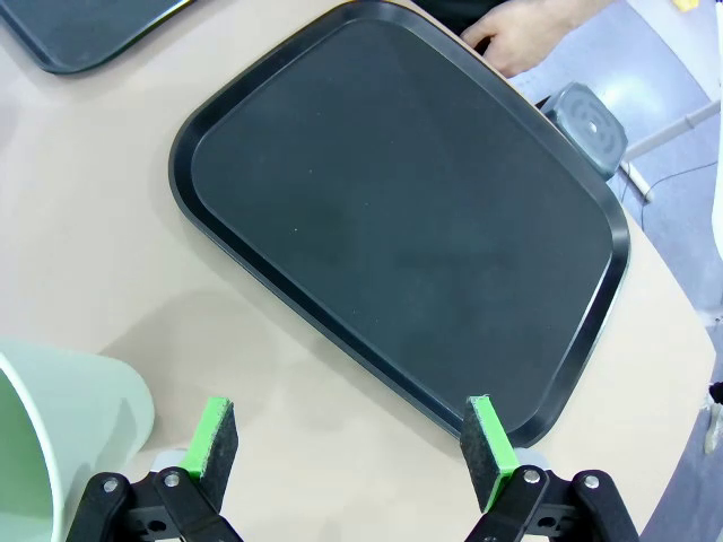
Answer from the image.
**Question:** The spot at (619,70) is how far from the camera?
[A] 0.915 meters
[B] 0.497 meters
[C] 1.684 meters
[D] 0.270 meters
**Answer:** C

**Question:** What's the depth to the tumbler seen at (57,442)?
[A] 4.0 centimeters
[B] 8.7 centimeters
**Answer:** B

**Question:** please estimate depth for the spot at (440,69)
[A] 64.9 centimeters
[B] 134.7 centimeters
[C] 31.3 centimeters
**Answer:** C

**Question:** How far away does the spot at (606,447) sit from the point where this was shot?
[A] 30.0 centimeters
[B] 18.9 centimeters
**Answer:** A

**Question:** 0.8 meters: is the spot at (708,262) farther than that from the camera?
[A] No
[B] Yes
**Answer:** B

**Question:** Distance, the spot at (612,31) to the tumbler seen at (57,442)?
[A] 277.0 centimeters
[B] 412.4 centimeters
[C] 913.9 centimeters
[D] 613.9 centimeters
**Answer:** A

